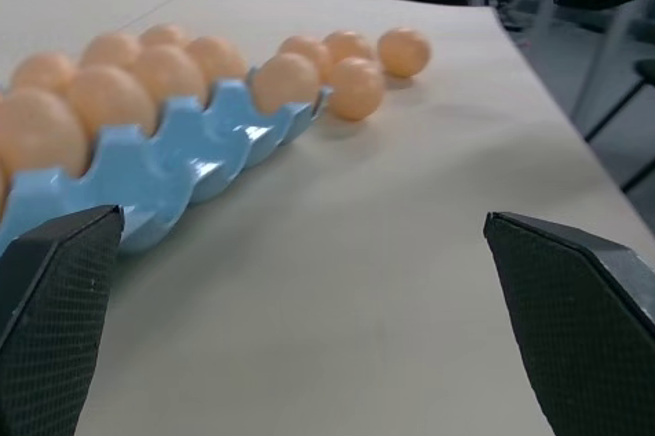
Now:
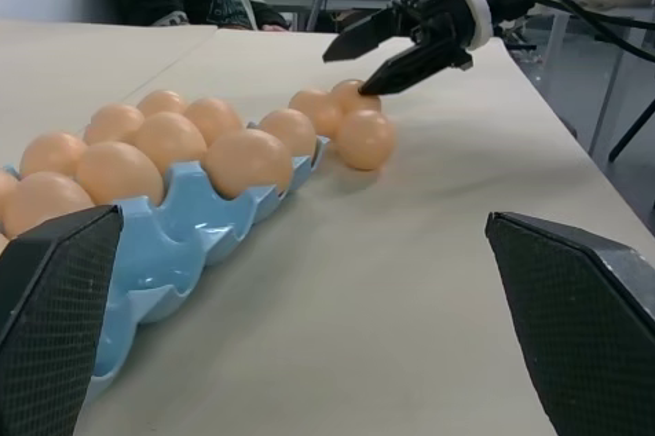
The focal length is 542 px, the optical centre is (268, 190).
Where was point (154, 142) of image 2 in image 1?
[147, 71]
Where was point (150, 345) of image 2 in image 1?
[135, 273]
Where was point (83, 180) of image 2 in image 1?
[73, 102]
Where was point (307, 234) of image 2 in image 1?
[297, 178]
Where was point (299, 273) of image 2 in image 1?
[288, 213]
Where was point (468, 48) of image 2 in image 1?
moved
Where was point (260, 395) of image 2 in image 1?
[247, 326]
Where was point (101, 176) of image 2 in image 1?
[90, 99]
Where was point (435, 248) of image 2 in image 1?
[425, 199]
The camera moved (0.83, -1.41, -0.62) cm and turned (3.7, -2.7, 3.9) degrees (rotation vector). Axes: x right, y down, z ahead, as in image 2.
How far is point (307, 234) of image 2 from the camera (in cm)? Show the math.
Match in image 1: (297, 178)
Lens distortion: small
Corrected for the turn = (297, 178) rotated by (-3.7, 2.7, -3.9) degrees = (323, 210)
Shift in y = 210 - 234 = -24 px
Pixels from centre = 210 - 190 = 20 px
Depth = (focal length * move down - pixels from centre * move ahead) / shift = (542 * (-1.41) - 20 * (-0.62)) / (-24) = (-764.22 - (-12.4)) / (-24) = -751.82 / (-24) = 31.3 cm
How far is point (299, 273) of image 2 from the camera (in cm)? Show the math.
Match in image 1: (288, 213)
Lens distortion: small
Corrected for the turn = (288, 213) rotated by (-3.7, 2.7, -3.9) degrees = (317, 246)
Shift in y = 246 - 273 = -27 px
Pixels from centre = 246 - 190 = 56 px
Depth = (focal length * move down - pixels from centre * move ahead) / shift = (542 * (-1.41) - 56 * (-0.62)) / (-27) = (-764.22 - (-34.72)) / (-27) = -729.5 / (-27) = 27.0 cm
